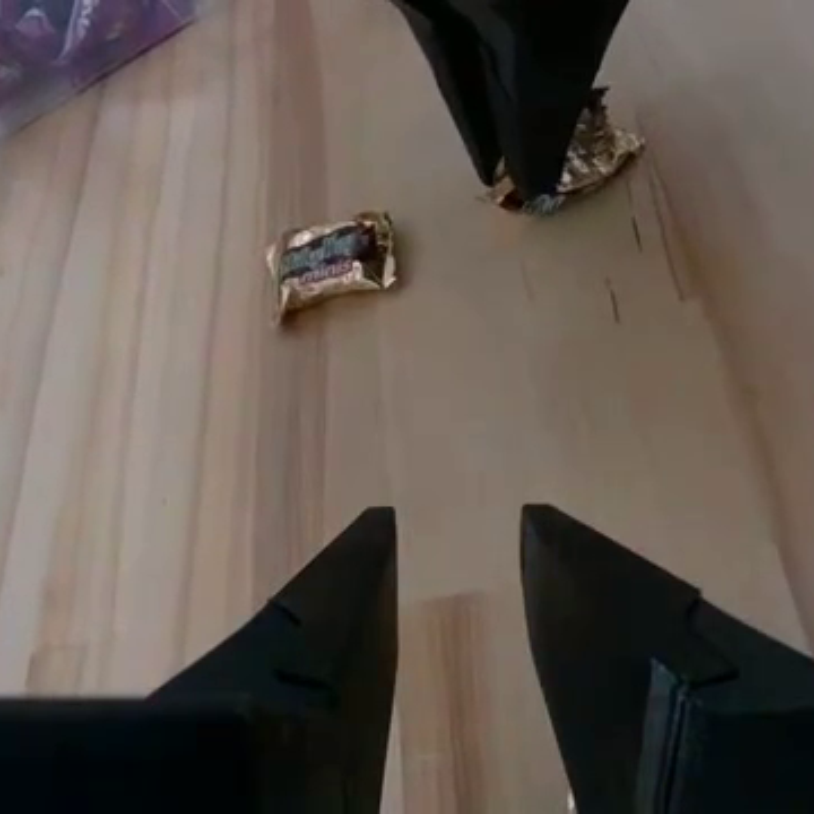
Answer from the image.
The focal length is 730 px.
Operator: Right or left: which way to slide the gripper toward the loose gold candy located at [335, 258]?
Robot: left
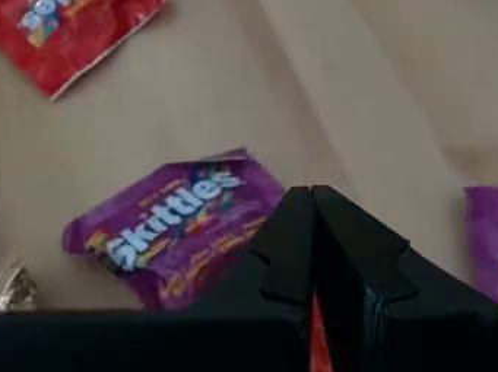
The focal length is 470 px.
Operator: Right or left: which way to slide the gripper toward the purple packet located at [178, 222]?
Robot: left
